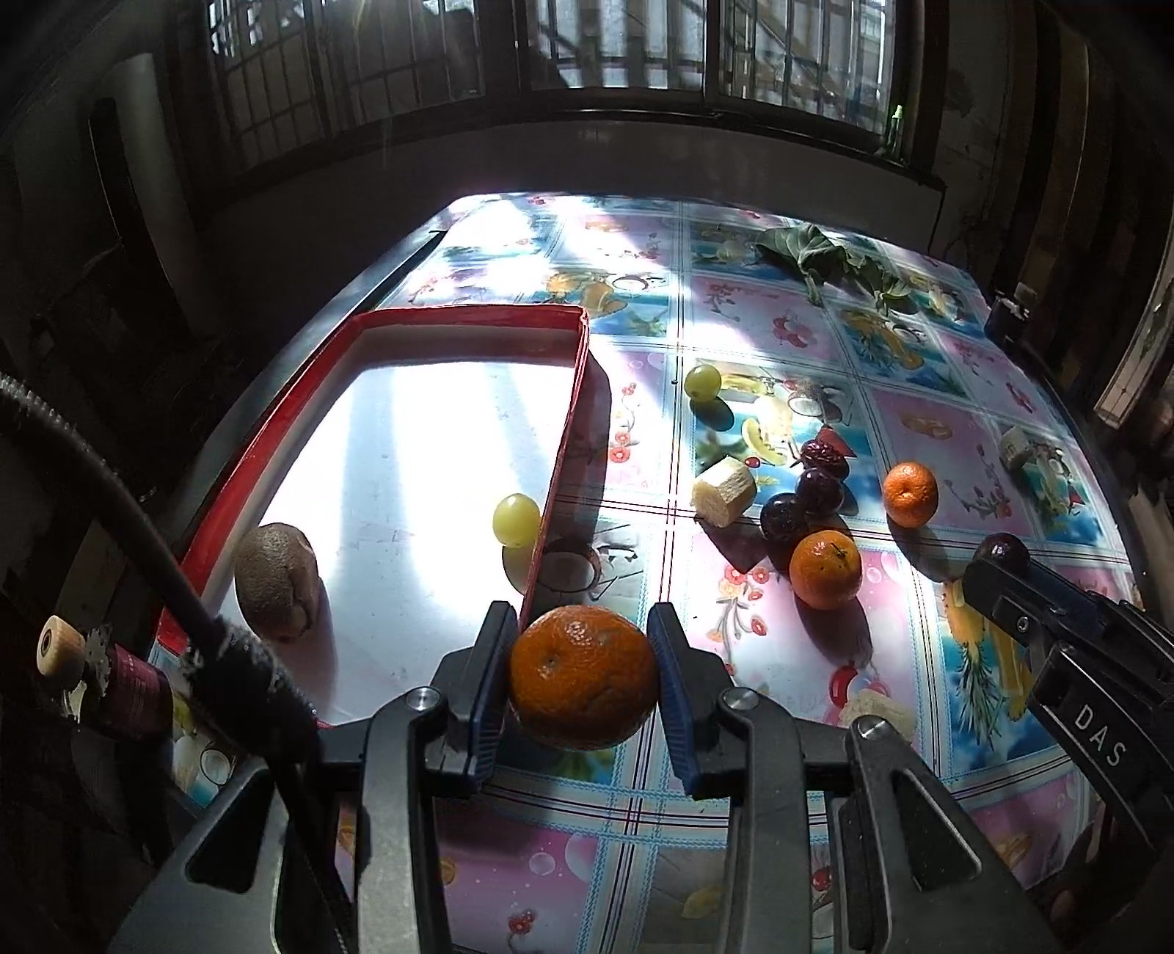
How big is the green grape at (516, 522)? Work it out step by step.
Real size ~ 2.5 cm
Edges: (516, 493), (516, 547)
Size in the image = 547 - 493 = 54 px
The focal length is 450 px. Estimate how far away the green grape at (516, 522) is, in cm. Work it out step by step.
Depth = focal length * real size / size in the image = 450 * 2.5 / 54 = 20.8 cm
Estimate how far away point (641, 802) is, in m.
0.14
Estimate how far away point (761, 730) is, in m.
0.07
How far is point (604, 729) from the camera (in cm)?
9.1
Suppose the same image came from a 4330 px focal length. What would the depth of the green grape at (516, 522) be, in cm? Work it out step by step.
Depth = focal length * real size / size in the image = 4330 * 2.5 / 54 = 200.5 cm
